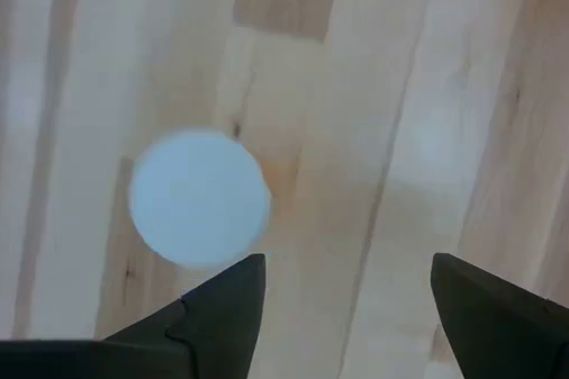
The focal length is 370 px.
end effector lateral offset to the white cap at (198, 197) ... 5 centimetres to the left
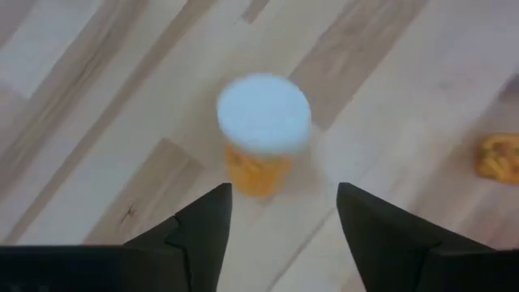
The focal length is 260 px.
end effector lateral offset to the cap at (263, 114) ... 1 centimetre to the left
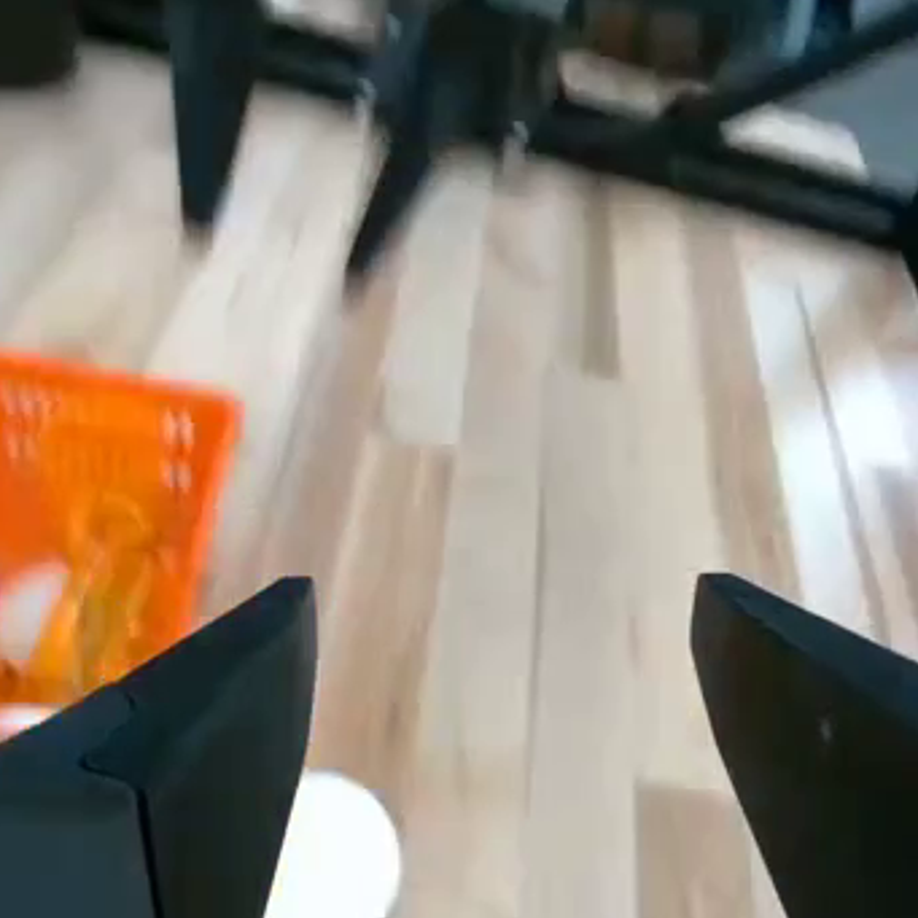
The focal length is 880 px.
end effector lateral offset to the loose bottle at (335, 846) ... 4 centimetres to the left
